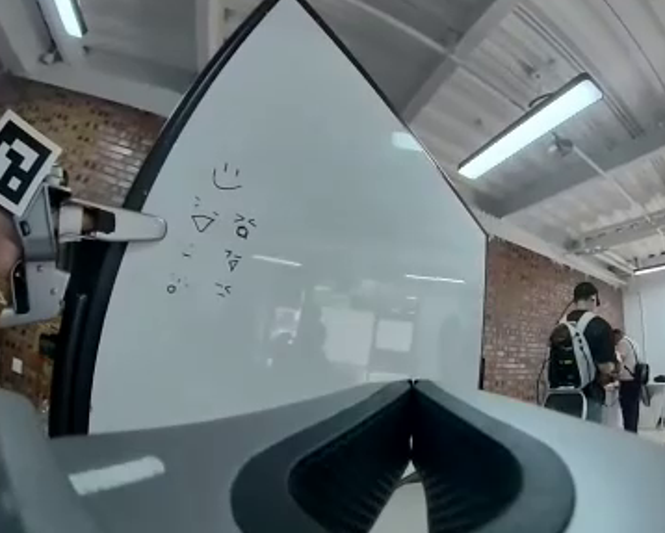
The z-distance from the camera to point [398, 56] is 138 cm.
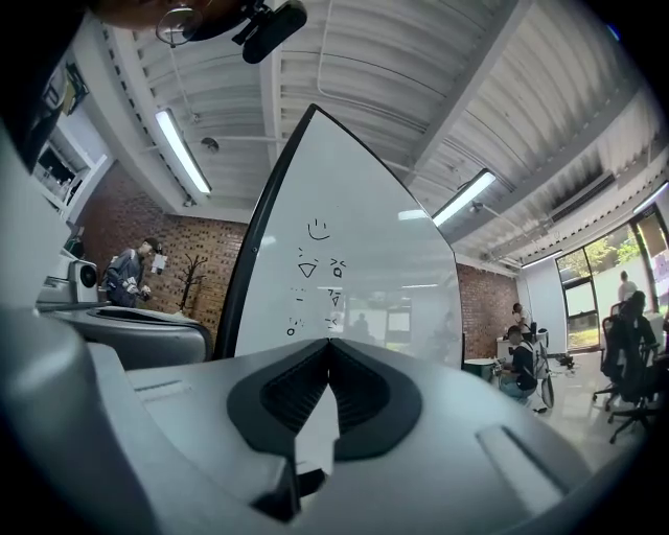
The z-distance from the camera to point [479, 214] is 169 cm.
